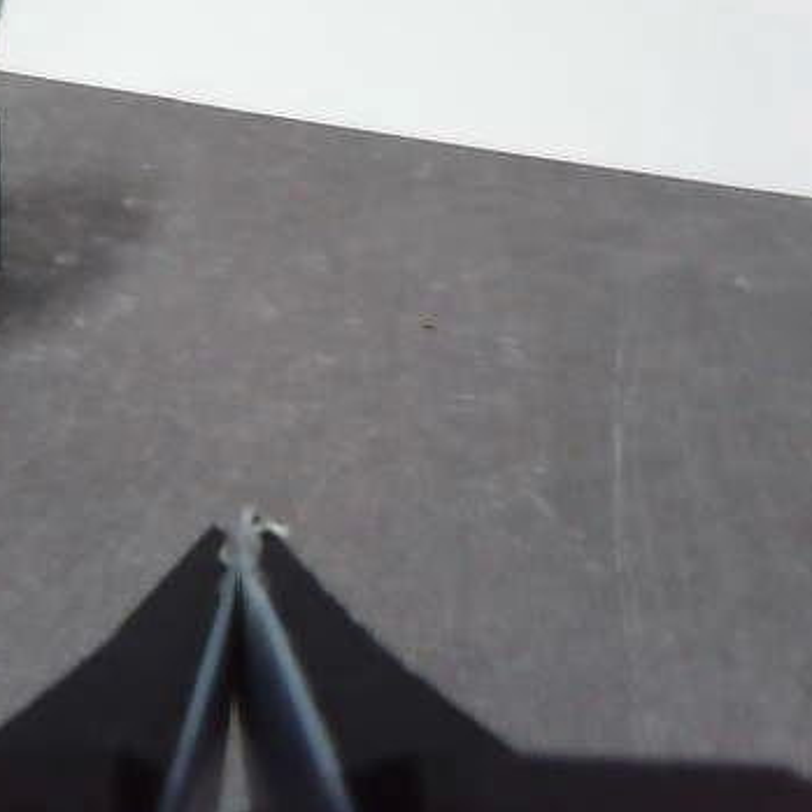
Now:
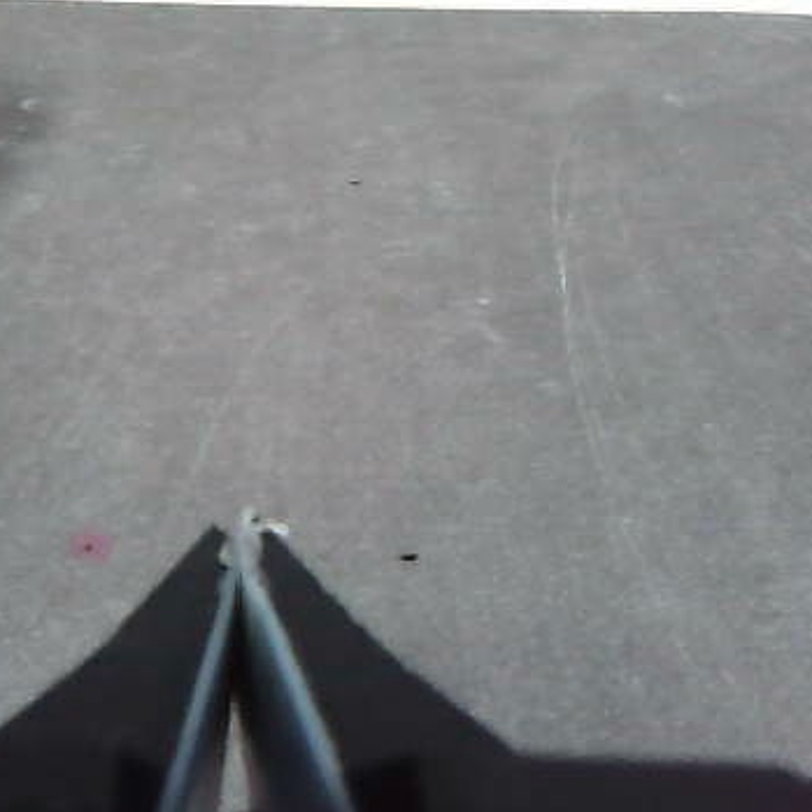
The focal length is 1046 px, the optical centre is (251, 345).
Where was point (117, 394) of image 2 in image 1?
[183, 514]
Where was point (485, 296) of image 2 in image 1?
[540, 464]
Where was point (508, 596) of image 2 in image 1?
hidden
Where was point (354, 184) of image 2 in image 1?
[427, 329]
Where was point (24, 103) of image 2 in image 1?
[127, 201]
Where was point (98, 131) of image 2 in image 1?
[191, 240]
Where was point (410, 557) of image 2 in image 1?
hidden
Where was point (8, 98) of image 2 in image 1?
[112, 194]
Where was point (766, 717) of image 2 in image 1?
out of view
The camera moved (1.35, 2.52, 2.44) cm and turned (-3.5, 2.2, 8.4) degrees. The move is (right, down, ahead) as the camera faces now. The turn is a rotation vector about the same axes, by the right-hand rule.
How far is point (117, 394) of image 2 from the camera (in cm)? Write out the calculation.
In image 1: (183, 514)
Lens distortion: small
Without the rotation = (183, 514) rotated by (3.5, -2.2, -8.4) degrees = (164, 461)
Disparity in y = 461 - 394 = 67 px
Pixels from centre = 461 - 345 = 116 px
Depth = (focal length * move down - pixels from centre * move ahead) / disparity = (1046 * 2.52 - 116 * 2.44) / 67 = (2635.92 - 283.04) / 67 = 2352.88 / 67 = 35.1 cm
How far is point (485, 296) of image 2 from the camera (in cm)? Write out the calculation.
In image 1: (540, 464)
Lens distortion: small
Without the rotation = (540, 464) rotated by (3.5, -2.2, -8.4) degrees = (506, 359)
Disparity in y = 359 - 296 = 63 px
Pixels from centre = 359 - 345 = 14 px
Depth = (focal length * move down - pixels from centre * move ahead) / disparity = (1046 * 2.52 - 14 * 2.44) / 63 = (2635.92 - 34.16) / 63 = 2601.76 / 63 = 41.3 cm
